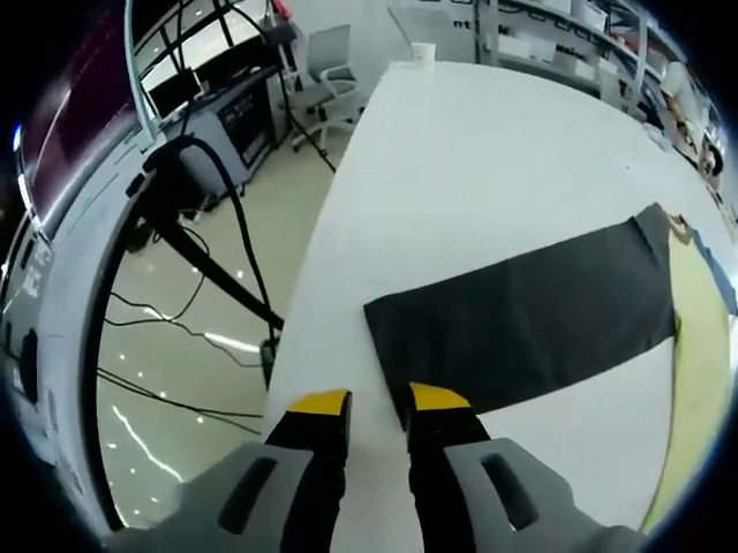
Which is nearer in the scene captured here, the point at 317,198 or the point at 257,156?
the point at 317,198

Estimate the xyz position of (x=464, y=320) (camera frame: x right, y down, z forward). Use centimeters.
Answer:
(6.0, 3.0, 15.3)

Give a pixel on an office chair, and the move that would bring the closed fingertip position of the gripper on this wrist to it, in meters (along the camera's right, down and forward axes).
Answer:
[329, 72], offset (-0.284, -1.355, 1.018)

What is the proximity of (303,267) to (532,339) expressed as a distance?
182 mm

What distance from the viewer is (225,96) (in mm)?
1084

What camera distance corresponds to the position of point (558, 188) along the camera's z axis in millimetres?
204

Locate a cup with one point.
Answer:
(422,52)

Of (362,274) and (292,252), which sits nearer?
(362,274)

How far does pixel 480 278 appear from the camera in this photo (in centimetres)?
16.6

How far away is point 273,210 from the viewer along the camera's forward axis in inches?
57.16

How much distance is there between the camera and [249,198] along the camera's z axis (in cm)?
157.2

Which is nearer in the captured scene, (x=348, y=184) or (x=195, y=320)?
(x=348, y=184)

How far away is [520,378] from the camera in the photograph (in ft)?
0.414

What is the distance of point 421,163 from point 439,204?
69 mm

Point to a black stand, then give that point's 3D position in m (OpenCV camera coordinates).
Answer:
[219, 277], at (-0.295, 0.002, 0.402)

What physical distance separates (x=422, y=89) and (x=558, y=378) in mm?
525

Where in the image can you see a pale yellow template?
(701,346)

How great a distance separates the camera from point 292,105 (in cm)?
134.1

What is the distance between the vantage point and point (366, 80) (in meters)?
1.411

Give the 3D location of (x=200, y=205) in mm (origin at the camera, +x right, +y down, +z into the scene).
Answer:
(-1483, -599, 1639)

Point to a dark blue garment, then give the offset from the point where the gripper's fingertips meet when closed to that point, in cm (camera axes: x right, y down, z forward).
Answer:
(525,317), offset (10.8, -2.2, 2.2)

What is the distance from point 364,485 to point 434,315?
123 millimetres
